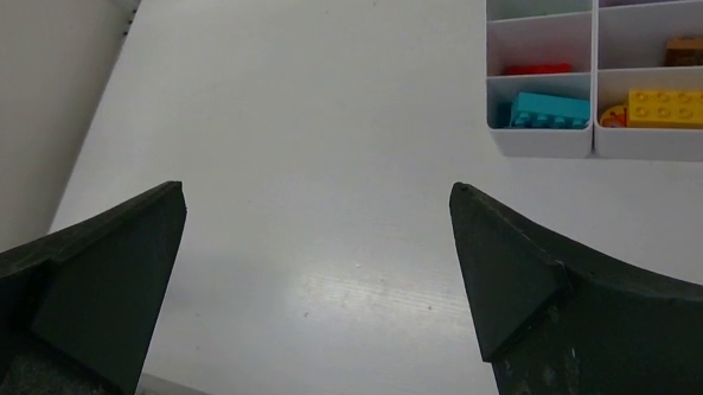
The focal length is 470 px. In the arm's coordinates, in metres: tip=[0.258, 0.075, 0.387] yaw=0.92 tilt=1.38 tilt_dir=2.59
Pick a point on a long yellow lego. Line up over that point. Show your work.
Long yellow lego: at (651, 109)
Where the gripper would land: (510, 316)
Error right in the picture ≈ 0.155 m
Error up in the picture ≈ 0.158 m
Picture right, in the arm's axes = (cos(yaw), sin(yaw)) = (cos(0.92), sin(0.92)) = (0.606, 0.796)
Picture up, in the arm's axes = (-sin(yaw), cos(yaw)) = (-0.796, 0.606)
Move = error right * picture right + error up * picture up = 0.155 * (0.606, 0.796) + 0.158 * (-0.796, 0.606) = (-0.032, 0.219) m
Goal = tip + move = (0.258, 0.075) + (-0.032, 0.219) = (0.226, 0.294) m
Length of the move = sqrt((-0.032)^2 + 0.219^2) = 0.221 m
Lined up before the move (within 0.02 m)? 0.221 >= 0.02, so no
